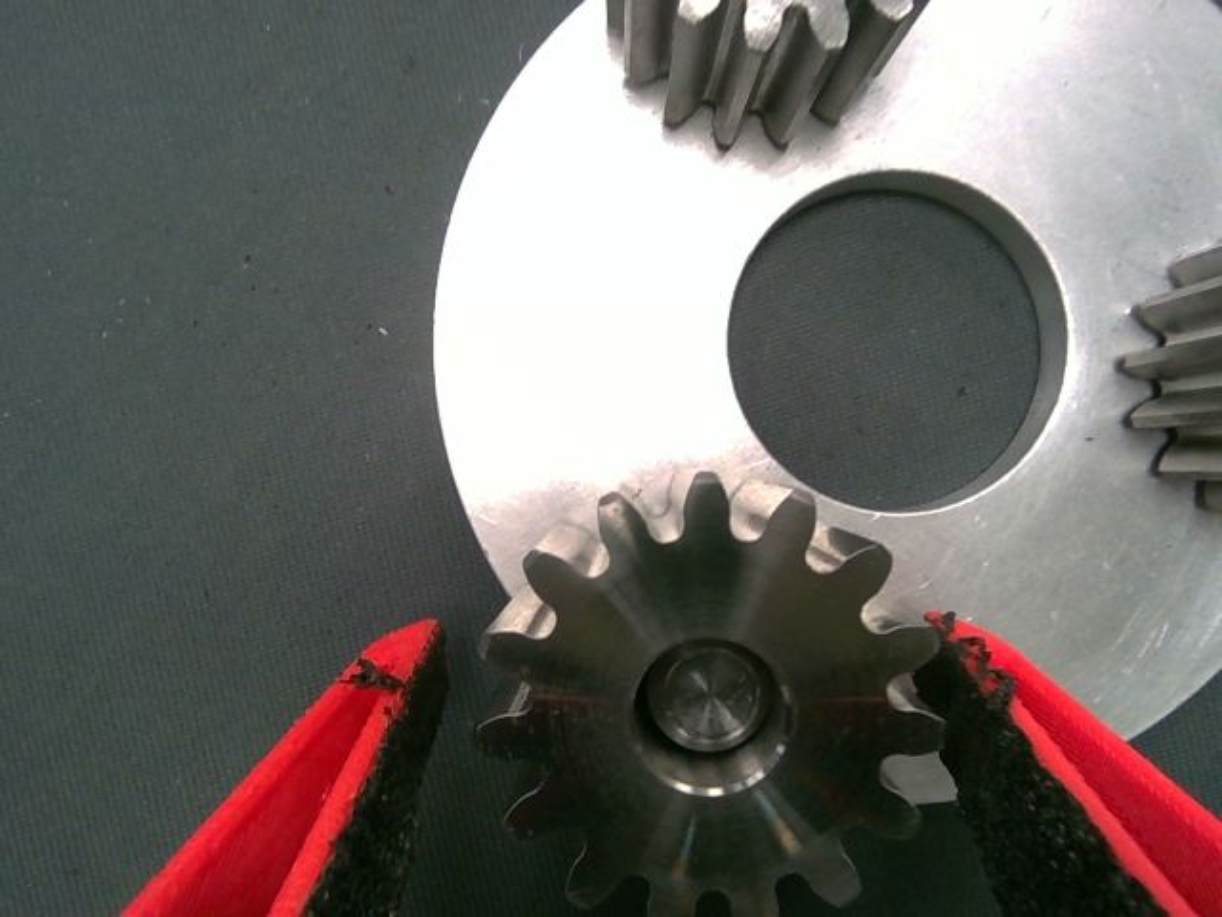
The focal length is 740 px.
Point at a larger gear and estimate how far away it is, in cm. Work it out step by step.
Location: (707, 709)
Endpoints: (511, 699), (908, 690)
Apparent size = √((908 - 511)² + (699 - 690)²) = 397 px
Physical size ≈ 4.4 cm
Depth = focal length × physical size / apparent size = 740 × 4.4 / 397 = 8.2 cm
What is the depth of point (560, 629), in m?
0.08
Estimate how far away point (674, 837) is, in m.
0.08
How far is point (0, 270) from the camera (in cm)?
11.9
